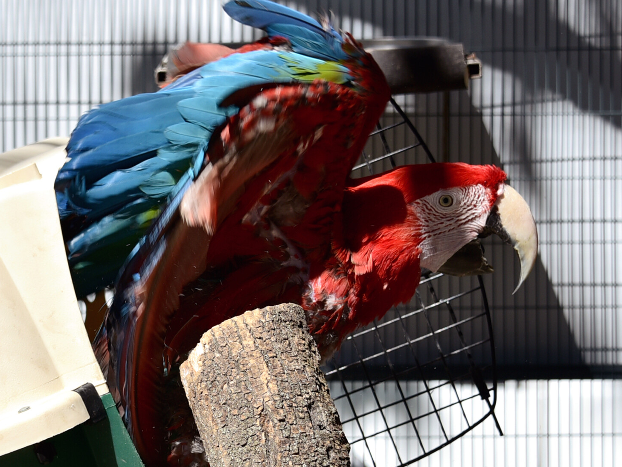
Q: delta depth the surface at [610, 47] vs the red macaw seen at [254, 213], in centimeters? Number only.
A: 29.5
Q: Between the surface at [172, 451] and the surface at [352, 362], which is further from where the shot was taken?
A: surface at [352, 362]
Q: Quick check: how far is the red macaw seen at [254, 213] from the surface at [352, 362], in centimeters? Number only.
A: 35.9
